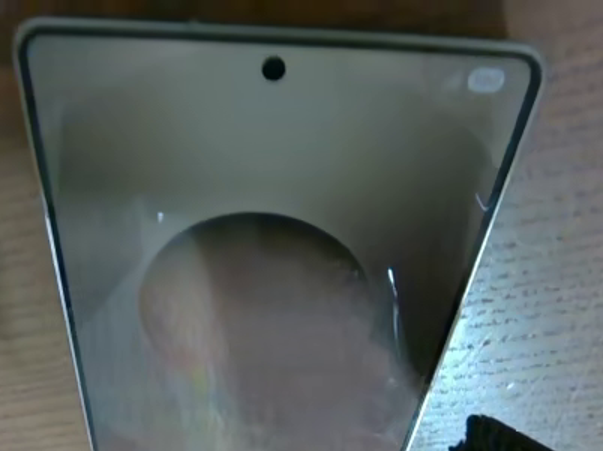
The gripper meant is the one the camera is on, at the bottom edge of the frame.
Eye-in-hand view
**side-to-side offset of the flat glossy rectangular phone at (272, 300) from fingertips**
right by 1 cm

